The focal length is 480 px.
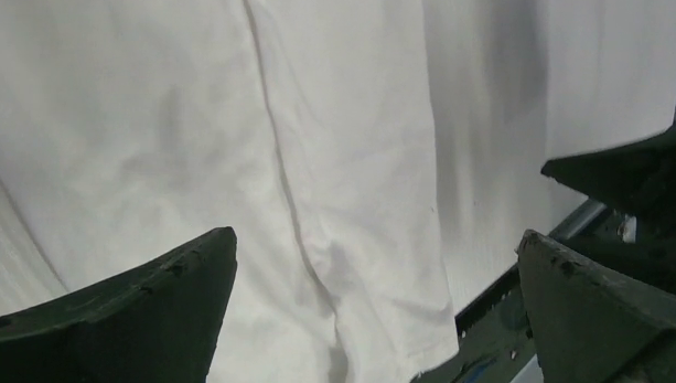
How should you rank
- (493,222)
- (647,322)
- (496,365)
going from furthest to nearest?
(496,365), (493,222), (647,322)

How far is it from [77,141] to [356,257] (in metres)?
0.165

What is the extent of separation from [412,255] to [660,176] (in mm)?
178

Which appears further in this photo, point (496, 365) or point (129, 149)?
point (496, 365)

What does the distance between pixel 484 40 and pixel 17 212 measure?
27.1 centimetres

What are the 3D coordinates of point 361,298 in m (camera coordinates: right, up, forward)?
(0.015, -0.068, 0.305)

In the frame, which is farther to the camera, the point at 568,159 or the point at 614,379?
the point at 568,159

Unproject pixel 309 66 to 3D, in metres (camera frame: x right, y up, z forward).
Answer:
(-0.014, 0.061, 0.234)

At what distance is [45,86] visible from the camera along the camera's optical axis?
0.570ft

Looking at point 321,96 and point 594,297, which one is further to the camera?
point 321,96

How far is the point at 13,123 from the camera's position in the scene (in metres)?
0.172

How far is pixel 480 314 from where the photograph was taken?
0.408 metres

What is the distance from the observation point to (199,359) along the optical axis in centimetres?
12.4

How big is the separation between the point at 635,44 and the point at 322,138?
0.383m

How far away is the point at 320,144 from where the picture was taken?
0.252 metres

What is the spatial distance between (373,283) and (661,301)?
0.760 ft

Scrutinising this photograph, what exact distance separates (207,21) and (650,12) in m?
0.459

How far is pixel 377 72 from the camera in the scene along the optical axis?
0.260m

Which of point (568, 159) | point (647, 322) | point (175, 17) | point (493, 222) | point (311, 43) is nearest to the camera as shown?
point (647, 322)

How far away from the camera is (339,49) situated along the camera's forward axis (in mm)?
241

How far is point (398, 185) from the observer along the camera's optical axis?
0.977ft

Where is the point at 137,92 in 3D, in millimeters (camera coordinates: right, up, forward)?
(-78, 39, 191)

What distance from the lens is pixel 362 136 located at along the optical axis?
0.267 metres
